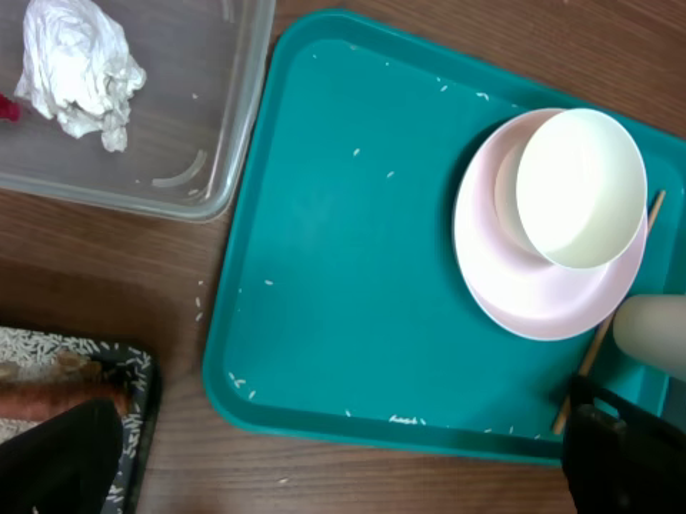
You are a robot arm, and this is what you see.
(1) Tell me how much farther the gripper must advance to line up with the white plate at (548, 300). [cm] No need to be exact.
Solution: Approximately 27 cm.
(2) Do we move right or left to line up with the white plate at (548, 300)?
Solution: I'd say right.
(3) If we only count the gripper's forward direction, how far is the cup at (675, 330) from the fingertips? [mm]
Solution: The cup at (675, 330): 225 mm.
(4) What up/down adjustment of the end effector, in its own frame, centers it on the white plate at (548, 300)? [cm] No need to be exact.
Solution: Shift 13 cm down.
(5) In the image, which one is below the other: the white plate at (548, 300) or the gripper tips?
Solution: In the image, the gripper tips are below the white plate at (548, 300).
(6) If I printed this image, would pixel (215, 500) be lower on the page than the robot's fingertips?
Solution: Yes.
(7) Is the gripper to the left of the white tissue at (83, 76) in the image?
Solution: No
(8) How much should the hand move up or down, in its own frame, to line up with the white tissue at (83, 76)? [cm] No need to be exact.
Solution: The gripper should go 5 cm up.
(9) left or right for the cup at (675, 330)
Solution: My answer: right.
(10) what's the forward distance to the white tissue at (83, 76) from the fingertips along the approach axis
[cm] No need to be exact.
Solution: Close to 20 cm.
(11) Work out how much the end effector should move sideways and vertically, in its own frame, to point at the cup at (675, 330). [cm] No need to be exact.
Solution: Move the gripper 26 cm right and 13 cm down.
